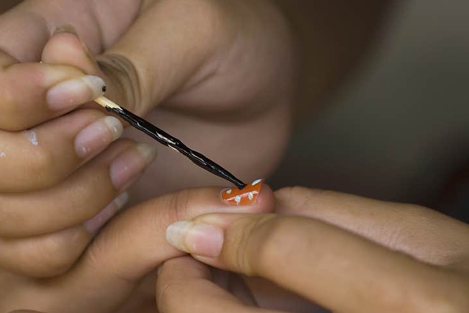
Side to side, the width of the nail art brush at 168,140 is about 0.3 centimetres.
The nail art brush at 168,140 appears at a camera distance of 23.2 centimetres.
